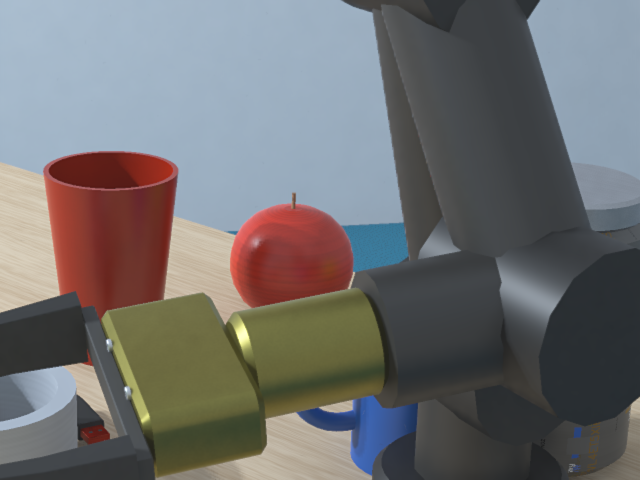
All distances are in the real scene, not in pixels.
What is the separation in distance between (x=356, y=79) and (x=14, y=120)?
0.81m

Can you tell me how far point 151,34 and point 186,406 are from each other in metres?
3.04

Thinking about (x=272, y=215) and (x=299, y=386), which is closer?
(x=299, y=386)

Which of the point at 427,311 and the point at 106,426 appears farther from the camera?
the point at 106,426

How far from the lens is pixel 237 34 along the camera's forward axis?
3.56 meters

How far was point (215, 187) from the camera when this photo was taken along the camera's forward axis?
12.034 ft

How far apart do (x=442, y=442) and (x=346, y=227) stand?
308.2cm

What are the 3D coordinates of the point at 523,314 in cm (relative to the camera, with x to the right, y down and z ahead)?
(7.4, 2.7, 55.9)

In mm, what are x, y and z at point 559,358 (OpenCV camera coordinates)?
(87, 43, 558)

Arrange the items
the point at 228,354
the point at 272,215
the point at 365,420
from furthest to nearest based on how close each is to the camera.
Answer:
the point at 272,215
the point at 365,420
the point at 228,354

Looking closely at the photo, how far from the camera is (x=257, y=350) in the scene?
55.1 cm

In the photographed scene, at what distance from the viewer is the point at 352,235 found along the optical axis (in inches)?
146.36

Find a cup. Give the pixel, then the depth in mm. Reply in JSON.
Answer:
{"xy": [111, 226], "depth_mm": 853}

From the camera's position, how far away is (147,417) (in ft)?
1.71

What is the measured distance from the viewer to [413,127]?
0.63m

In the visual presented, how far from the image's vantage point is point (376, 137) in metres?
3.73

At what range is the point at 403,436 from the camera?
0.75 meters

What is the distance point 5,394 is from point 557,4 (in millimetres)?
3101
